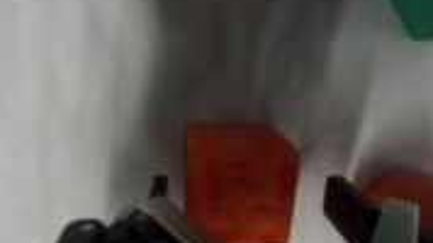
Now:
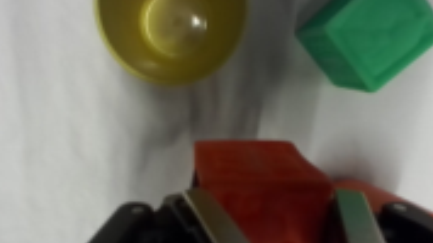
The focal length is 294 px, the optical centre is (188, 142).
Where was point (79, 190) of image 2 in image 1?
[54, 155]
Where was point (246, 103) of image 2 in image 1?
[293, 51]
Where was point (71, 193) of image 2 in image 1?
[44, 157]
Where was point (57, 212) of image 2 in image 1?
[22, 183]
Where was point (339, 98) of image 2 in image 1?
[416, 55]
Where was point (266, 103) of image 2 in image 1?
[319, 53]
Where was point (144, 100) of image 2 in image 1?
[154, 35]
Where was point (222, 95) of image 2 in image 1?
[261, 37]
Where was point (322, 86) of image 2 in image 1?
[396, 36]
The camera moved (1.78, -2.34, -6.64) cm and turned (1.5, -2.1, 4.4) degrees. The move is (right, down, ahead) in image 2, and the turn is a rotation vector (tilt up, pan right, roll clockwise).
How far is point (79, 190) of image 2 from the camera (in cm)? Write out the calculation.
Same point in image 1: (54, 155)
Lens distortion: small
With the camera's turn undone = (54, 155) rotated by (-1.5, 2.1, -4.4) degrees = (68, 172)
Parallax in y = 172 - 190 = -18 px
Pixels from centre = 172 - 142 = 30 px
Depth = (focal length · move down - pixels from centre · move ahead) / parallax = (294 · (-2.34) - 30 · (-6.64)) / (-18) = (-687.96 - (-199.2)) / (-18) = -488.76 / (-18) = 27.2 cm
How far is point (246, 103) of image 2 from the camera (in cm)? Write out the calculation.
Same point in image 1: (293, 51)
Lens distortion: small
With the camera's turn undone = (293, 51) rotated by (-1.5, 2.1, -4.4) degrees = (297, 50)
Parallax in y = 50 - 103 = -53 px
Pixels from centre = 50 - 142 = -92 px
Depth = (focal length · move down - pixels from centre · move ahead) / parallax = (294 · (-2.34) - (-92) · (-6.64)) / (-53) = (-687.96 - 610.88) / (-53) = -1298.84 / (-53) = 24.5 cm
